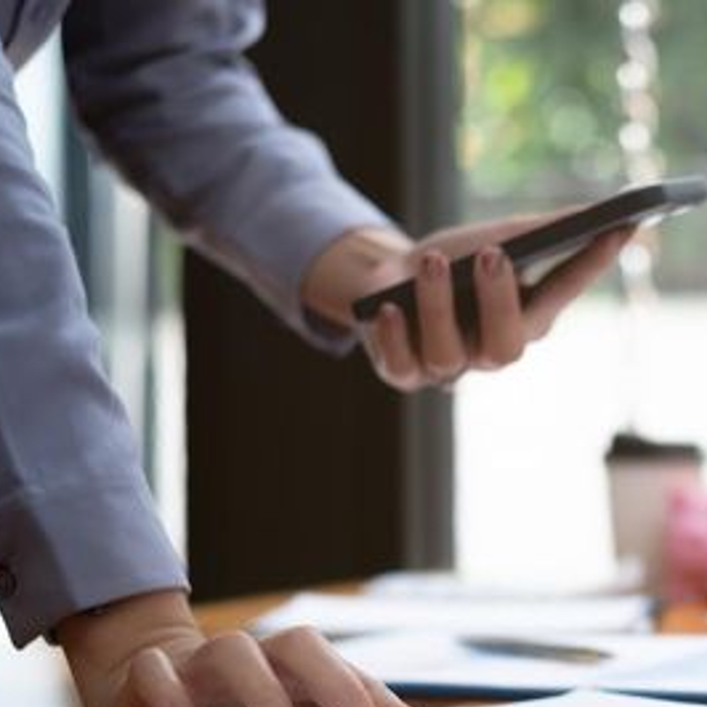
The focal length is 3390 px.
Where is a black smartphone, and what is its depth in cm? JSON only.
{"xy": [546, 248], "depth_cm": 125.0}
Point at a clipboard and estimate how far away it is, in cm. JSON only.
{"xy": [663, 671], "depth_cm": 121.4}
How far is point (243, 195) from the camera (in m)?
1.447
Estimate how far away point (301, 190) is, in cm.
143.5
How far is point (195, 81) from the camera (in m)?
1.482
